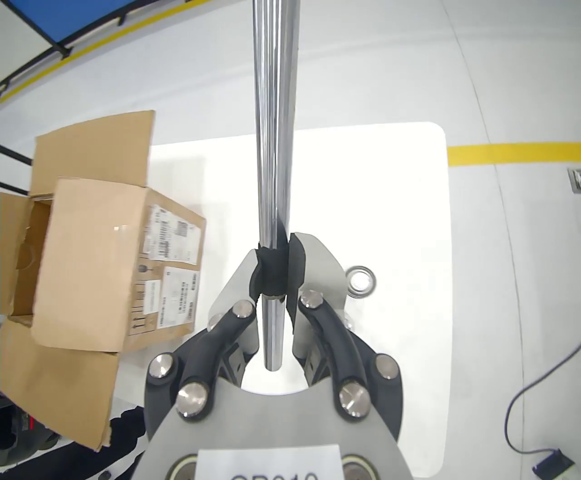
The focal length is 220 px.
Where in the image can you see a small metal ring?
(361, 280)

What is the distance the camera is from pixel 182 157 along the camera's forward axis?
51.2 centimetres

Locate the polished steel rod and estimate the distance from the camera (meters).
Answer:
(273,113), 0.080 meters

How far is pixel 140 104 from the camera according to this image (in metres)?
1.469

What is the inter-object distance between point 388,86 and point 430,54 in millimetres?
305

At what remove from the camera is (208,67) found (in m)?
1.393

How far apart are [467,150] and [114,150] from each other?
1287 mm

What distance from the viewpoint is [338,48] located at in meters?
1.193

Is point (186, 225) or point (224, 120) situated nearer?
point (186, 225)

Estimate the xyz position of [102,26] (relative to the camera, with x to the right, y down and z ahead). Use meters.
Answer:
(-1.663, -2.031, 1.781)

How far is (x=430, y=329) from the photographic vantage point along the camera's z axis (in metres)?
0.334

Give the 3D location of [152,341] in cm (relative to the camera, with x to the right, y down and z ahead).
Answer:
(-20.0, 15.3, 33.9)

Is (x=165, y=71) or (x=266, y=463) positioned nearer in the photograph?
(x=266, y=463)

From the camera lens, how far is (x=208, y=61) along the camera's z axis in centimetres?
140.7

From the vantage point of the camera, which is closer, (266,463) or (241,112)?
(266,463)

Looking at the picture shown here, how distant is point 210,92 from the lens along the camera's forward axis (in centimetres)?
134.4

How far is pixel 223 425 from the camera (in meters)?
0.054

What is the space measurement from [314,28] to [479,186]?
132.7 cm

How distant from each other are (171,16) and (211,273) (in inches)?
93.96
